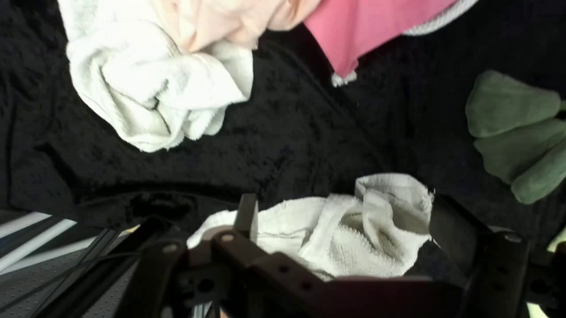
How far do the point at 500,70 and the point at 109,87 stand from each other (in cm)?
40.6

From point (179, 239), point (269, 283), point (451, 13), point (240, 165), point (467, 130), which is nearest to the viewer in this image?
point (269, 283)

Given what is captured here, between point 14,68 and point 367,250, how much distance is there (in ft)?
1.582

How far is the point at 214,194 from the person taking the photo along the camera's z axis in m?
0.421

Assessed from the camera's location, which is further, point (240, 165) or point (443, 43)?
point (240, 165)

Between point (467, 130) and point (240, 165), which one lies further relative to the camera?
point (240, 165)

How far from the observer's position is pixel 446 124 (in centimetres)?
34.8

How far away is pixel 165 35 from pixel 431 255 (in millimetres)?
394

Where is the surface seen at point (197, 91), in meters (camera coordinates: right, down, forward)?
(-0.087, -0.070, 0.324)

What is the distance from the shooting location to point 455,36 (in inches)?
12.64

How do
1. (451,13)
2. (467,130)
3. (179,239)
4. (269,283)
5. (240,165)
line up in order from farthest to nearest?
(179,239)
(240,165)
(467,130)
(451,13)
(269,283)

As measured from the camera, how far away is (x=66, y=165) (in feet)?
1.462

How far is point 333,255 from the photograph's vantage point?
34.9cm

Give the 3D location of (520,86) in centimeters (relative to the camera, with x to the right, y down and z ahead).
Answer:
(23.0, -7.3, 31.7)

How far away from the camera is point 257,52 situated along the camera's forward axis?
356 millimetres

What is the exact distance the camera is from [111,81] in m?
0.340

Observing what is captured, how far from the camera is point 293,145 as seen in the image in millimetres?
384

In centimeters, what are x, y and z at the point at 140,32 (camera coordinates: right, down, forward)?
(-14.7, -13.3, 33.2)

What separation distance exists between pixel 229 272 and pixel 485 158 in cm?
33.6

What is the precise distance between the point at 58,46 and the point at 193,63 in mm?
201

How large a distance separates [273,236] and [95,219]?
0.258 m

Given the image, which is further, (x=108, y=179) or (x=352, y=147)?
(x=108, y=179)

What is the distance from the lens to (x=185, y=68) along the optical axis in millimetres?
317
